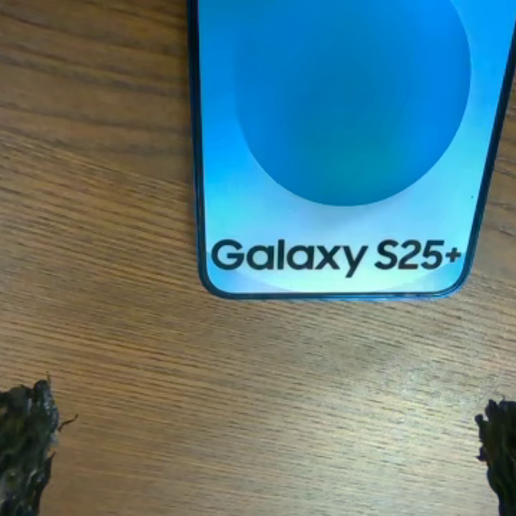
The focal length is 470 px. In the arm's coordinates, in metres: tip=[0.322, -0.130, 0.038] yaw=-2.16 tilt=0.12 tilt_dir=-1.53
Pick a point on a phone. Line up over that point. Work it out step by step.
Phone: pixel (351, 88)
Where the gripper would land: (259, 308)
Error right in the picture ≈ 0.021 m
Error up in the picture ≈ 0.064 m
Picture right, in the arm's axes = (cos(yaw), sin(yaw)) = (cos(-2.16), sin(-2.16)) = (-0.556, -0.831)
Picture up, in the arm's axes = (-sin(yaw), cos(yaw)) = (0.831, -0.556)
Move = error right × picture right + error up × picture up = 0.021 × (-0.556, -0.831) + 0.064 × (0.831, -0.556) = (0.042, -0.053) m
Target = tip + move = (0.322, -0.130) + (0.042, -0.053) = (0.364, -0.183) m
Length of the move = √(0.042² + (-0.053)²) = 0.068 m
Lined up before the move (within 0.02 m)? 0.068 ≥ 0.02, so no
